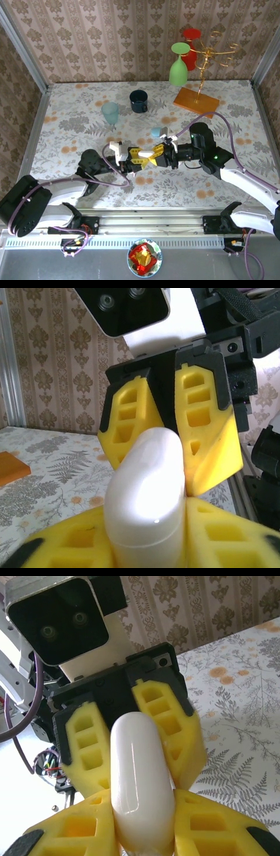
depth of the charging case at pixel (x=148, y=481) ... 59 mm
depth of pixel (x=31, y=388) ... 797 mm
pixel (x=8, y=425) ↔ pixel (x=30, y=398) distance ... 122 mm
camera range to pixel (x=72, y=460) ... 581 mm
estimated depth of pixel (x=117, y=339) ... 677 mm
larger camera distance pixel (x=10, y=489) or pixel (x=16, y=424) ... pixel (x=16, y=424)
pixel (x=30, y=398) depth estimate ... 810 mm
pixel (x=16, y=424) / the charging case at pixel (x=148, y=481) distance ... 891 mm
